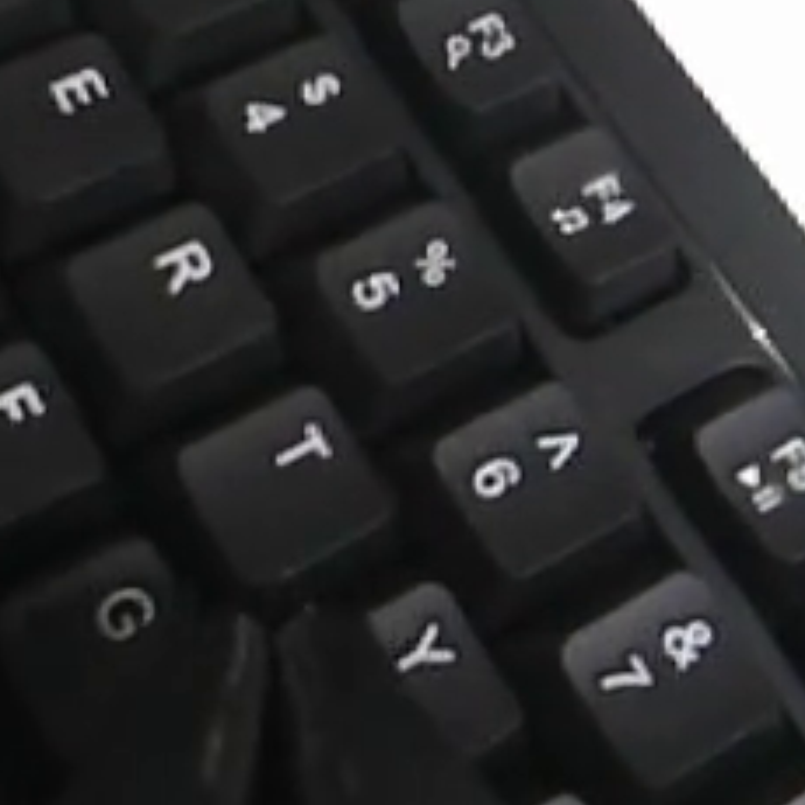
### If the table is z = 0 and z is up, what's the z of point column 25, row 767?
~2 cm

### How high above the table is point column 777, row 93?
~0 cm

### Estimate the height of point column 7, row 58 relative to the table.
~2 cm

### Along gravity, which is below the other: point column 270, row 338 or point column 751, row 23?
Point column 751, row 23

